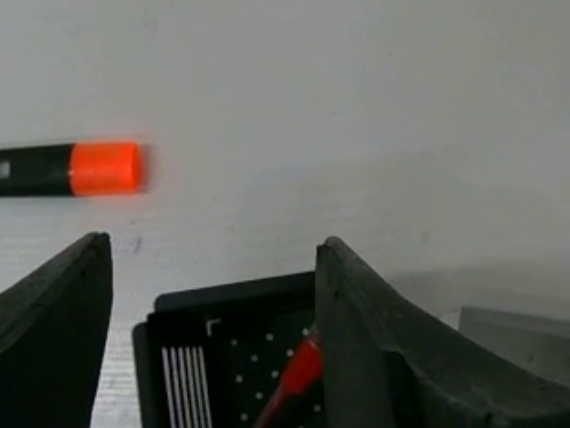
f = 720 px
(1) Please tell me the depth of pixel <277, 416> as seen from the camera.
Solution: 0.33 meters
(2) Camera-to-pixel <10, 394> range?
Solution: 0.09 meters
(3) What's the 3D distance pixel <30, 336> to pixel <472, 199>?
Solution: 0.28 meters
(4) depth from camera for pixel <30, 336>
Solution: 0.09 meters
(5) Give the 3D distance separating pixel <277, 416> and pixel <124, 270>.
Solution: 0.10 meters
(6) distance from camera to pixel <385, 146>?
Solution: 0.36 meters
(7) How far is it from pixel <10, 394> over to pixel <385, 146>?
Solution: 0.29 meters
